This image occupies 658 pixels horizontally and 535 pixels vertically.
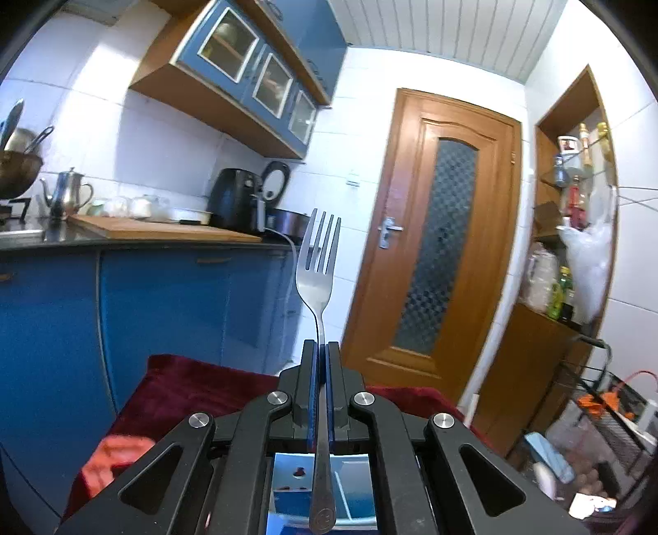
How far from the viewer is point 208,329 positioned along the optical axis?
29.84 inches

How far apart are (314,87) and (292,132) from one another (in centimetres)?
34.2

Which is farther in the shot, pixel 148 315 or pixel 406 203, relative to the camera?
pixel 406 203

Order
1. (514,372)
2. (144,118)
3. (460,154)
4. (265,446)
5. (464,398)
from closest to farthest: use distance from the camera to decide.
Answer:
1. (265,446)
2. (144,118)
3. (514,372)
4. (460,154)
5. (464,398)

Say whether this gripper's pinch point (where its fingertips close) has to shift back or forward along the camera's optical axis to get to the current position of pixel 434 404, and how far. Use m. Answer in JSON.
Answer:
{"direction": "forward", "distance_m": 0.304}

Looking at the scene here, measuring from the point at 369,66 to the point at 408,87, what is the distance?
1.091ft

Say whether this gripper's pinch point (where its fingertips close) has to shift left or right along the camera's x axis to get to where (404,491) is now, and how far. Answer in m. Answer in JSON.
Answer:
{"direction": "right", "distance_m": 0.019}

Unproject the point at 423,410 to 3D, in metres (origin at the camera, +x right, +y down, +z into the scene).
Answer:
(0.191, 0.246, 0.412)

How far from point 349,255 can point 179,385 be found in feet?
4.123

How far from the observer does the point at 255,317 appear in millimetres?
1049

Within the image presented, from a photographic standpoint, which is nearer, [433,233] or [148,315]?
[148,315]

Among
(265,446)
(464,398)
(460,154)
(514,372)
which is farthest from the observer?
(464,398)

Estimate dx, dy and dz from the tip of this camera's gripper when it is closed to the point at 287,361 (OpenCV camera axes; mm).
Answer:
(-233, 482, 1455)

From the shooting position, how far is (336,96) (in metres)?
1.383

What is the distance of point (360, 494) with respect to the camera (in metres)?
0.172

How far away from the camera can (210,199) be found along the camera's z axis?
103.8cm

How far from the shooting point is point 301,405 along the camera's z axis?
76 millimetres

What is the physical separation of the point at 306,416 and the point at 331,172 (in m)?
1.557

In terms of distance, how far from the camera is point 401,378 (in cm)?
141.5

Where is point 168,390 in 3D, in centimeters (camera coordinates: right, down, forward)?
(-23.6, 16.6, 30.9)

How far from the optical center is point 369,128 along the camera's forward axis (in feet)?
4.441

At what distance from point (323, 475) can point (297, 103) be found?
5.052 ft

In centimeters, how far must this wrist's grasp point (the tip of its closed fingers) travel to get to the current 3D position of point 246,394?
30.7

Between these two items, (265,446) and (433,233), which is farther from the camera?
(433,233)

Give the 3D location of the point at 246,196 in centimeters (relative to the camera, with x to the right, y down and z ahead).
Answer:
(-33.7, -37.5, 103.9)

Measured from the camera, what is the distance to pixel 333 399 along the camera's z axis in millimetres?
80

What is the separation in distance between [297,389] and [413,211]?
140.8 centimetres
